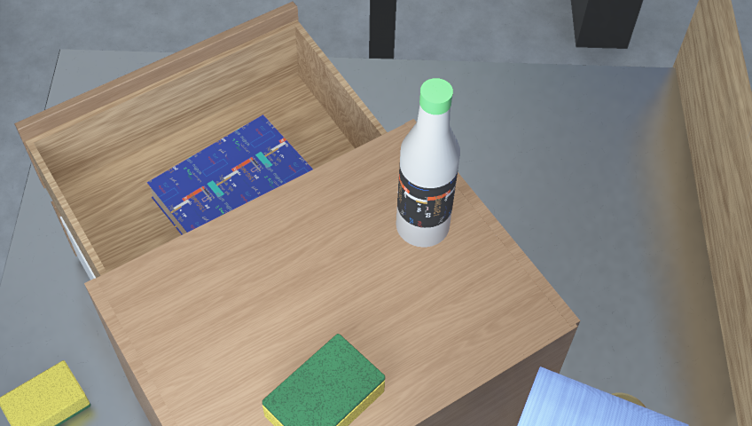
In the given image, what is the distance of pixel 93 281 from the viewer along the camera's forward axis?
3.611ft

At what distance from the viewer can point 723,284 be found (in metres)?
1.411

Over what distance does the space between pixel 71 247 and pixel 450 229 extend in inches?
22.86

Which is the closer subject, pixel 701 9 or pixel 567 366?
pixel 567 366

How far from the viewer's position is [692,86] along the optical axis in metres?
1.577

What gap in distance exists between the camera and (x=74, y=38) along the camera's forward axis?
110.32 inches

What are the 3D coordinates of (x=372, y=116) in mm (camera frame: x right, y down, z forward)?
(-4, -119, 1278)

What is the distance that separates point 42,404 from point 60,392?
2.6cm

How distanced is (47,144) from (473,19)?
1.796 meters

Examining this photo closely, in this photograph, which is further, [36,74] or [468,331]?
[36,74]

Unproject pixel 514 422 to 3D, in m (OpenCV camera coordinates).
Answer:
(0.167, 0.251, 1.237)

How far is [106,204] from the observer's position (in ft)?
4.330

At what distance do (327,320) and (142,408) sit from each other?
1.262 ft

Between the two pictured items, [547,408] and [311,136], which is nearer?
[547,408]

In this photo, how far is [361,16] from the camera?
9.400 feet

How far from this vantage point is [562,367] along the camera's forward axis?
1.378m

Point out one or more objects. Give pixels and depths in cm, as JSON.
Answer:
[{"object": "book", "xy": [226, 175], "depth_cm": 130.6}, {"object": "bottle", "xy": [428, 169], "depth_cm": 101.3}]

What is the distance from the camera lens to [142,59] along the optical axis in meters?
1.658
